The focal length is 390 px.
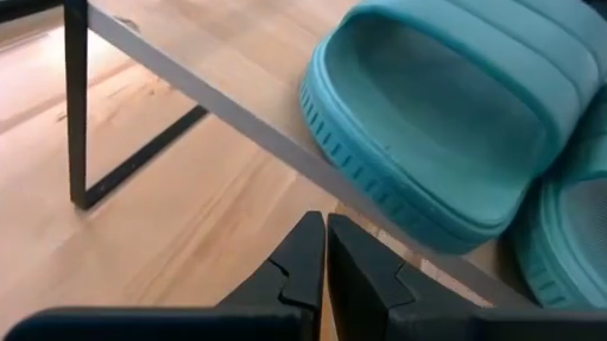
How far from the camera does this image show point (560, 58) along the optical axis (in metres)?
0.134

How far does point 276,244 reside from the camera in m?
0.296

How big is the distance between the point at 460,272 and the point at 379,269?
8.4cm

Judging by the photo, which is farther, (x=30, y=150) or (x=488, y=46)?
(x=30, y=150)

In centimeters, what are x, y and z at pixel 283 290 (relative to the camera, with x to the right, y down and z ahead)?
(-0.3, 2.0, 6.3)

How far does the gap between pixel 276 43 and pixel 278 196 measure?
0.554 feet

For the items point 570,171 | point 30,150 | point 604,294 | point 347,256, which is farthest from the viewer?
point 30,150

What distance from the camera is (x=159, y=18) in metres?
0.155

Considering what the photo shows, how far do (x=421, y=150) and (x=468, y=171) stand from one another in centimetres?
1.9

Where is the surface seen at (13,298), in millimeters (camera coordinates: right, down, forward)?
(-158, 70, 205)

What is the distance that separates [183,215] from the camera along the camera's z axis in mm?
280

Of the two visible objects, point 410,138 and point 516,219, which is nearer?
point 410,138

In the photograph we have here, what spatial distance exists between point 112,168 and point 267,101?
0.185 m

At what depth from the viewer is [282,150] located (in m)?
0.142

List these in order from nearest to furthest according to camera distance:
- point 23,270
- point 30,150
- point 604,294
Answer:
1. point 604,294
2. point 23,270
3. point 30,150

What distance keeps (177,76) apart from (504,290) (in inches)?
5.60

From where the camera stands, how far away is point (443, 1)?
13.6 cm

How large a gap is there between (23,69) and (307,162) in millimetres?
287

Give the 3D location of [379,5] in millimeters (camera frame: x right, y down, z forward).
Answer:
(26, -57, 131)

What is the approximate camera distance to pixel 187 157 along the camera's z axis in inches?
12.37

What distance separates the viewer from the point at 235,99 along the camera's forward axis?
0.140 m

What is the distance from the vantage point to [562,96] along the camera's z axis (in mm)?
127

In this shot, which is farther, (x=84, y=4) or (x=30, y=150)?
(x=30, y=150)
